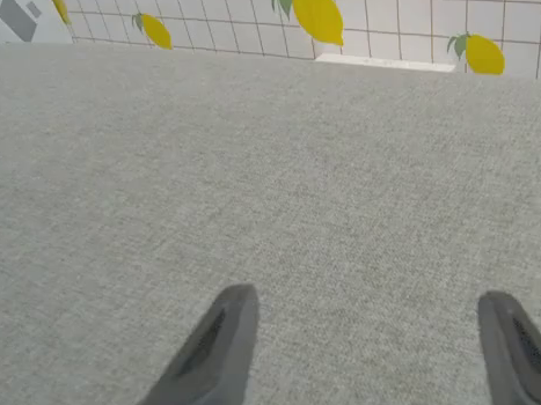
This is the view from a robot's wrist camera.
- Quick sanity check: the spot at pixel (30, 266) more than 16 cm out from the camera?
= Yep
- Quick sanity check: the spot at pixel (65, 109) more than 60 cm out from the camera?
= Nope
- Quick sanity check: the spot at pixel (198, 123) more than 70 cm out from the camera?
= Nope
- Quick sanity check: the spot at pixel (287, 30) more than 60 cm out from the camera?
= Yep
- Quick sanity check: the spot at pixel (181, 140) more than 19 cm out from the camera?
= Yep
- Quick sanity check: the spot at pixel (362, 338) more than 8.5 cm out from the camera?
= Yep
